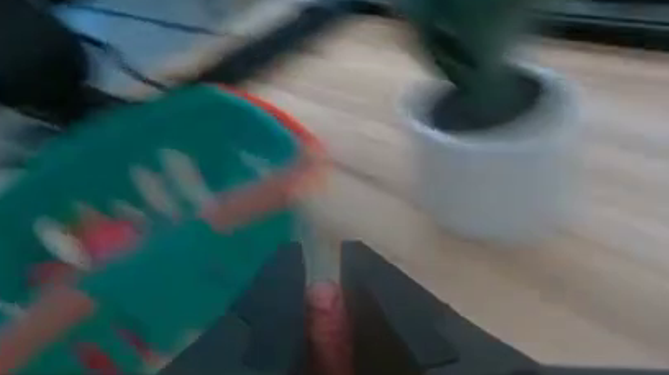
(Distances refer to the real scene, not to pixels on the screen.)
distance from point x=95, y=310 to point x=5, y=334?
Answer: 4.2 cm
How far does the camera sit from point x=5, y=334?
Answer: 23.5 cm
Which one is closer to the lens, point x=94, y=349 or point x=13, y=25, in this image?
Answer: point x=94, y=349
